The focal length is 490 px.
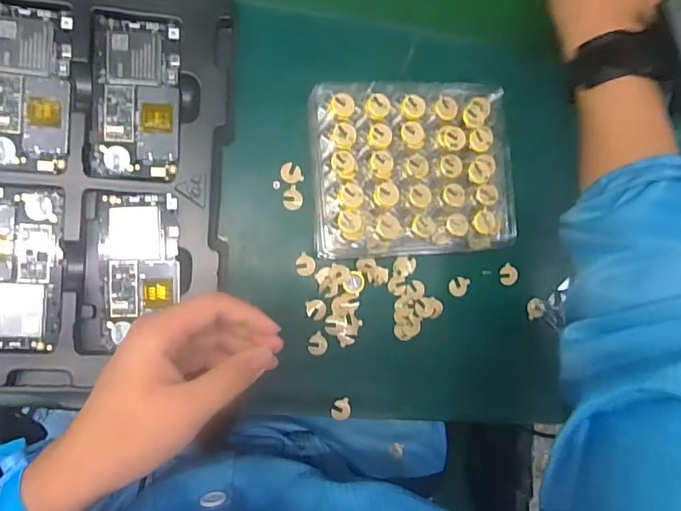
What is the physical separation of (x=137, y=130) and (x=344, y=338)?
24.7cm

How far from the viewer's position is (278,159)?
0.43 m

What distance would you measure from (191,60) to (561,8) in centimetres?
30.5

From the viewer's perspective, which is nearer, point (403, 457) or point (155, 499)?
point (155, 499)

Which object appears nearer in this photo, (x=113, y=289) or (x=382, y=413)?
(x=113, y=289)

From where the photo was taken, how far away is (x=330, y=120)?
1.376 ft

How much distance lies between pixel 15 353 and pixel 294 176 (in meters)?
0.27

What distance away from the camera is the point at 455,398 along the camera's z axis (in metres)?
0.54

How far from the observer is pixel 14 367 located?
1.166 ft

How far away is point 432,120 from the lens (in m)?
0.44

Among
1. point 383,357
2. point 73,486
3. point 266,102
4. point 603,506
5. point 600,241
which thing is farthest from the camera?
point 383,357

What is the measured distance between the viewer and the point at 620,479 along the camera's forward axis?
1.073ft

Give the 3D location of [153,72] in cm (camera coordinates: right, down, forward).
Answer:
(-15.1, -14.6, 39.0)

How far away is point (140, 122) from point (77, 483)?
0.27 metres

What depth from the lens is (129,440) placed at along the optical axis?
271 millimetres

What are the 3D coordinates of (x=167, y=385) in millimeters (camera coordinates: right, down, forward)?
(-104, 78, 282)

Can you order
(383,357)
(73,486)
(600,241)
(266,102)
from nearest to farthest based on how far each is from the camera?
(73,486)
(600,241)
(266,102)
(383,357)

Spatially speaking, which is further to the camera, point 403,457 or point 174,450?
point 403,457

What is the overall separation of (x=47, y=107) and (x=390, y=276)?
1.044 ft

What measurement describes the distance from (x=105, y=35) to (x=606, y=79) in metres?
0.39

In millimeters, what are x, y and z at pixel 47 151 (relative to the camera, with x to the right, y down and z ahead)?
(-231, -82, 371)

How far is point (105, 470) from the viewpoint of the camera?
266 mm

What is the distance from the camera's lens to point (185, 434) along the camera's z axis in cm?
28.2
